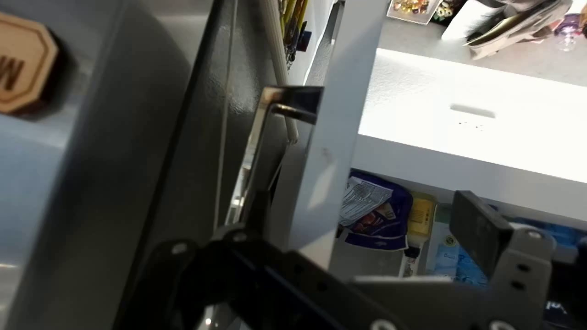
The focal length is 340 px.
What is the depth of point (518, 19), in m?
0.681
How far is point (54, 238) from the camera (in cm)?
11.4
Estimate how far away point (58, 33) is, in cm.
11.7
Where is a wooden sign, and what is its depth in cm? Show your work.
Location: (27, 44)
Edges: (28, 20), (28, 105)
Size in the image = 105 - 20 = 85 px
Real size ≈ 2.9 cm
Depth = focal length · real size / size in the image = 340 · 2.9 / 85 = 11.6 cm
